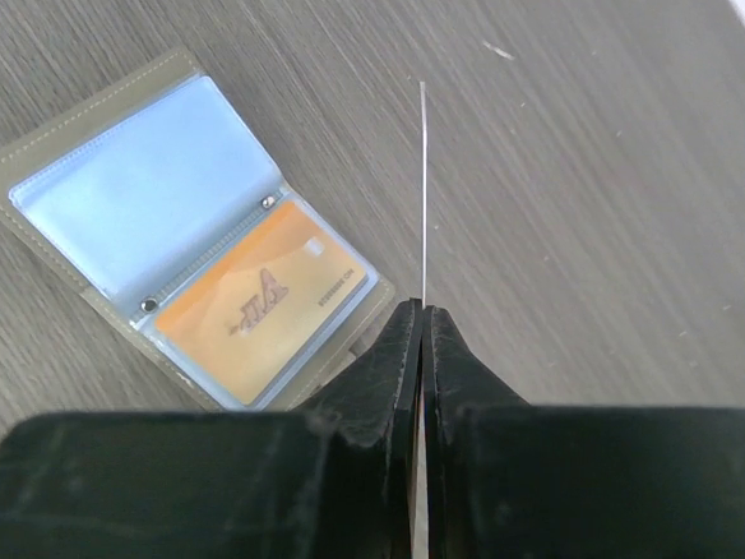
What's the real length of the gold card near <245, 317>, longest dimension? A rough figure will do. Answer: 8 centimeters.
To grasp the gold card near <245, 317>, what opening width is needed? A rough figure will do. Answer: 5 centimeters.
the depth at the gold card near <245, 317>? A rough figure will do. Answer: 25 centimeters.
